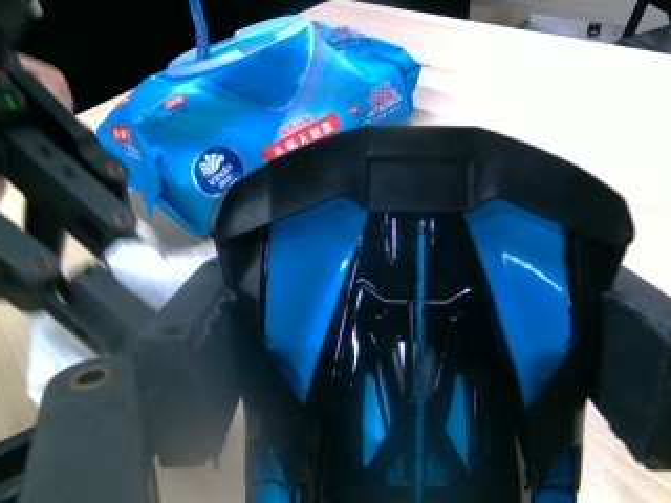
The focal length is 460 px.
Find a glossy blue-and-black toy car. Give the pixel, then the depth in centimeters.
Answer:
(420, 315), 7.5 centimeters

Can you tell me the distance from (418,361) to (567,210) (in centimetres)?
3.4

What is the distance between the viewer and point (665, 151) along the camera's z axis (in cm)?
27.2

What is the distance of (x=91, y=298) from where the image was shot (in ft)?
0.417

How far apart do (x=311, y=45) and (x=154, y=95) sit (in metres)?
0.104

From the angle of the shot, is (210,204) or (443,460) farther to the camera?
(210,204)

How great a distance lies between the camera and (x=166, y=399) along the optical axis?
0.070 meters

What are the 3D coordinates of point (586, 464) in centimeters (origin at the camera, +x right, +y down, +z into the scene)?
(9.2, 7.8, 16.1)

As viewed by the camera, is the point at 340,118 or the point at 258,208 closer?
the point at 258,208

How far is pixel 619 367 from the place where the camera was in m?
0.073

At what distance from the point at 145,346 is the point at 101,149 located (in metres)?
0.121

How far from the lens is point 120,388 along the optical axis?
62mm

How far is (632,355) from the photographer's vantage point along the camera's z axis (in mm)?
69

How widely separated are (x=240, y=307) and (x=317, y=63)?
0.857ft

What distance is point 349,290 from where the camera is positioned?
7.5cm

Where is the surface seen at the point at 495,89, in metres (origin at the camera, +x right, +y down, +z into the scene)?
(0.131, -0.133, 0.364)

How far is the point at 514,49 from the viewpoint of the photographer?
40.8cm

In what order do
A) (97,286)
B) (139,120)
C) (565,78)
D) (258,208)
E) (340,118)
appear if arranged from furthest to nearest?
(565,78) → (340,118) → (139,120) → (97,286) → (258,208)
